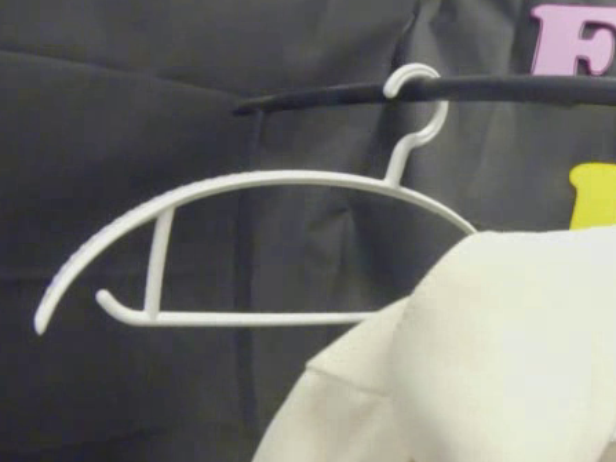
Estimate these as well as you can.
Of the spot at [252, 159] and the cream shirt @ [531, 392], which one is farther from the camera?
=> spot at [252, 159]
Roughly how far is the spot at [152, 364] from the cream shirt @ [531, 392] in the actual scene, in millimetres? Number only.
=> 891
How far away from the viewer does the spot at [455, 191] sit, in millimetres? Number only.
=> 918
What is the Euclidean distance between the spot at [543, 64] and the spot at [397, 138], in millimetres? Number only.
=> 406
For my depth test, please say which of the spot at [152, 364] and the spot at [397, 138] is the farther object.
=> spot at [397, 138]
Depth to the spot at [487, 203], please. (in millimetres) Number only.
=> 860
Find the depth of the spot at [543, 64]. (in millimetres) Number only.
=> 855
